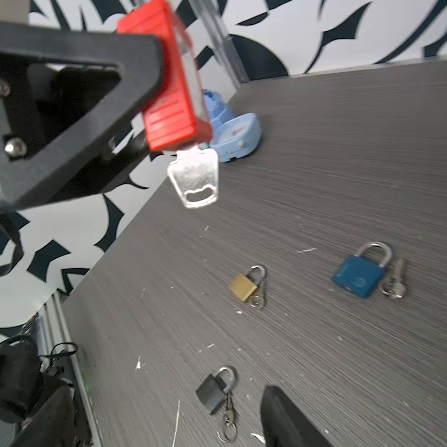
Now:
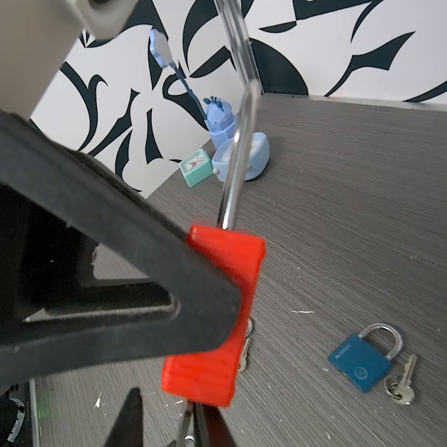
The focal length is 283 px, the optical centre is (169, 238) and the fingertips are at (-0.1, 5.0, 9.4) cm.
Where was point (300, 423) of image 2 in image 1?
[315, 334]
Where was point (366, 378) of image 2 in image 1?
[364, 285]
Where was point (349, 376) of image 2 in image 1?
[351, 288]
